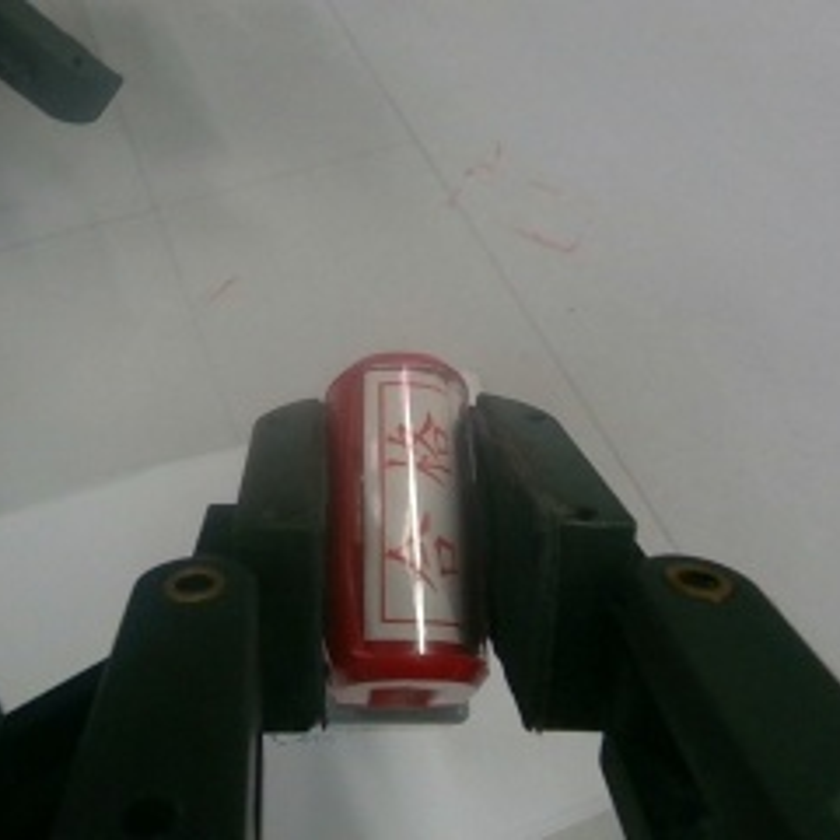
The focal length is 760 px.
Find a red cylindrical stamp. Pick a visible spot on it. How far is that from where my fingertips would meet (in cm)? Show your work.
Where the fingertips would meet: at (391, 463), depth: about 11.2 cm
Red cylindrical stamp: at (407, 659), depth: about 8.1 cm
Ahead = object depth - fingertip depth = 8.1 - 11.2 = -3.1 cm
Right of the fingertips: about -0.1 cm
Down from the fingertips: about 1.9 cm
Total distance = sqrt(ahead^2 + right^2 + down^2) = sqrt((-3.1)^2 + (-0.1)^2 + 1.9^2) = 3.6 cm
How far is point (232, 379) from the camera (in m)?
0.212
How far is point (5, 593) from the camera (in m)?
0.180
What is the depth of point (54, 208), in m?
0.246
